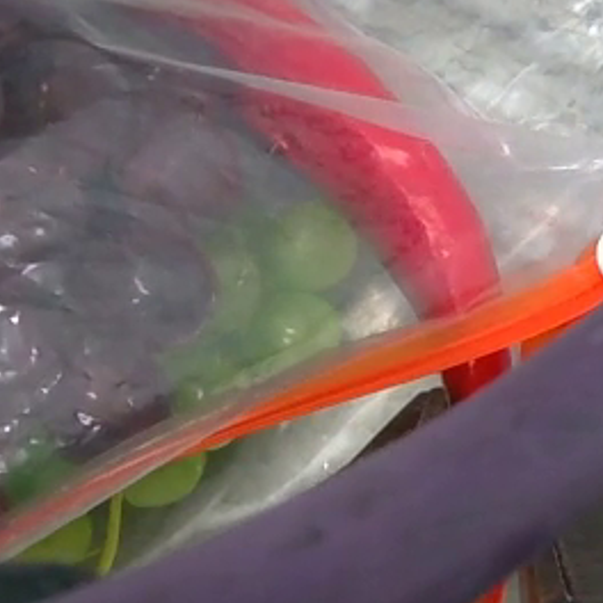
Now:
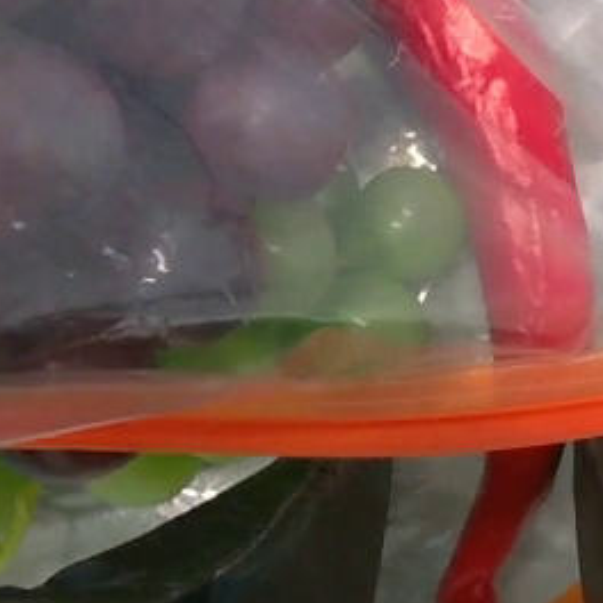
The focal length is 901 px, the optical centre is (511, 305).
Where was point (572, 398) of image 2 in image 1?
moved
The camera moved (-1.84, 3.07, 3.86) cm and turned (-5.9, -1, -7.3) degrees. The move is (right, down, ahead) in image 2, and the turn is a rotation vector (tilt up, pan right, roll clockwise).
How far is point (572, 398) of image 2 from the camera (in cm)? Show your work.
In image 1: it moved, so can't triangulate
Estimated depth ≈ 11.3 cm
